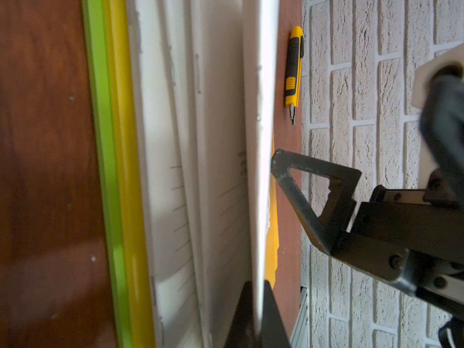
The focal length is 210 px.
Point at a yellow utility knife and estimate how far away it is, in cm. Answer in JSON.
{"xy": [295, 52], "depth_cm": 30.8}
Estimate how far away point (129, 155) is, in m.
0.078
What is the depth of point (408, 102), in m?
0.403
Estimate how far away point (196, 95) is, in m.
0.083
